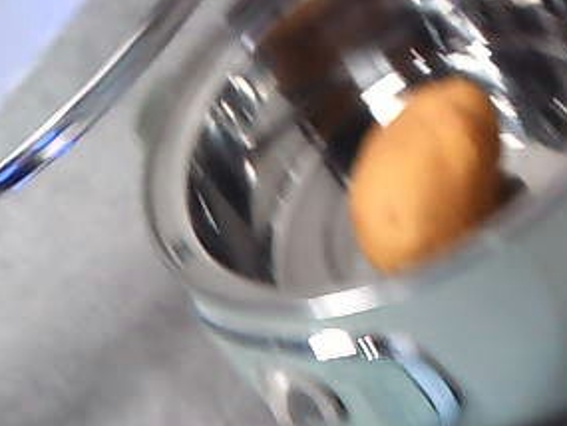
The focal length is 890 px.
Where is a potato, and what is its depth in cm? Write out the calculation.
Pixel: (424, 190)
Edge pixels: (358, 244), (492, 110)
Apparent size = √((492 − 358)² + (244 − 110)²) = 190 px
Real size ≈ 8.2 cm
Depth = focal length × real size ÷ apparent size = 890 × 8.2 ÷ 190 = 38.4 cm
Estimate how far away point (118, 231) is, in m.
0.656
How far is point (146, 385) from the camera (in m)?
0.557
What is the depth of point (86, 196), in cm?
70.2
